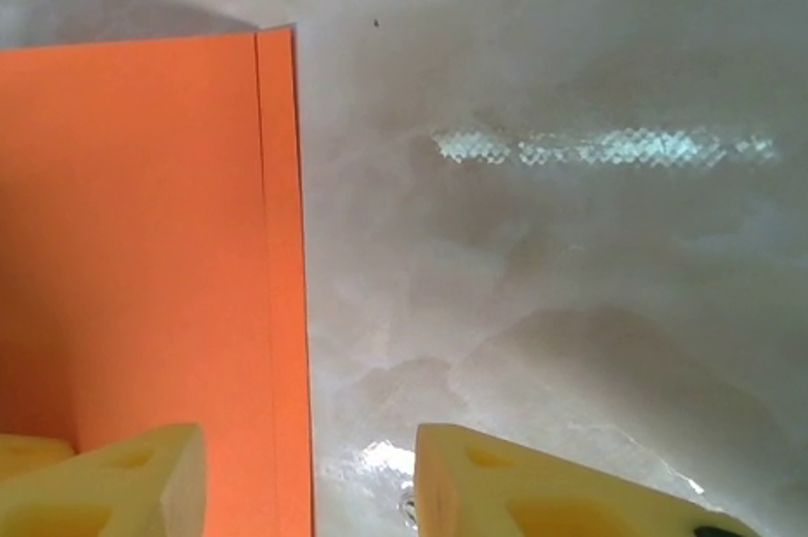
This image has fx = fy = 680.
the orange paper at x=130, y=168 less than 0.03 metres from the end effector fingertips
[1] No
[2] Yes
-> 1
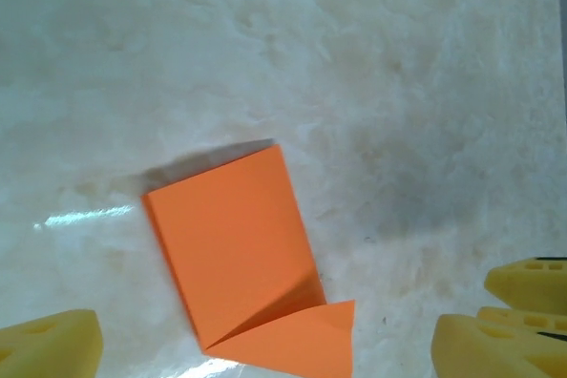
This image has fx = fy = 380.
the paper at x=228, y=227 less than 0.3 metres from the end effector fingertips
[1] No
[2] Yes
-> 2
